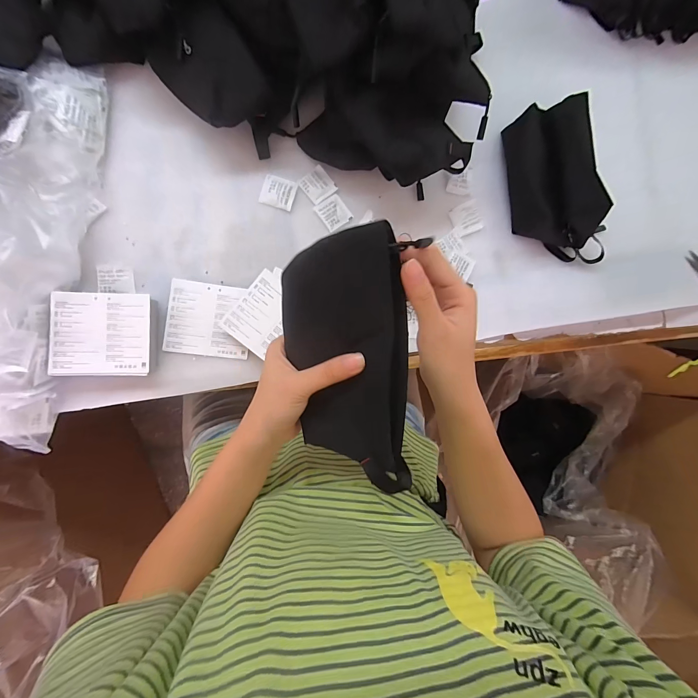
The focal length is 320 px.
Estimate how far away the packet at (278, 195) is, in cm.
41.7
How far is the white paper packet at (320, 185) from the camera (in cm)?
42.5
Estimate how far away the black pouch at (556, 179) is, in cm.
43.8
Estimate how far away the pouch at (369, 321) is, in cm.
25.8
